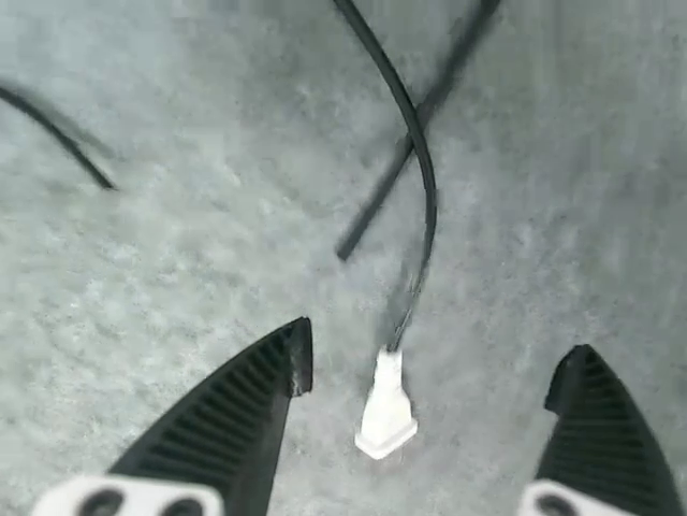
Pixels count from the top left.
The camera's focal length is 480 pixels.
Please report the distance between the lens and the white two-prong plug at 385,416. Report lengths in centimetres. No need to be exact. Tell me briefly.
Depth: 20 centimeters.
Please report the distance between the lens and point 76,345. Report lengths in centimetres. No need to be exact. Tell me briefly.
Depth: 21 centimeters.
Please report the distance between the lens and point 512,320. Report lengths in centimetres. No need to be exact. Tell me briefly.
Depth: 18 centimeters.
